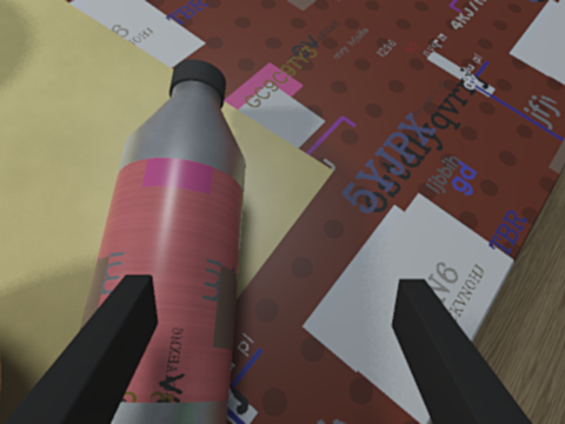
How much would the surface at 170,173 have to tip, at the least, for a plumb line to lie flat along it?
89 deg
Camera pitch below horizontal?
65 deg
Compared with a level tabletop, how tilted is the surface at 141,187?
20 deg
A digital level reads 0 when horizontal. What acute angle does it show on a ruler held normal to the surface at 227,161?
40 deg
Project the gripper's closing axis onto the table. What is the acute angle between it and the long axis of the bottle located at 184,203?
89 deg
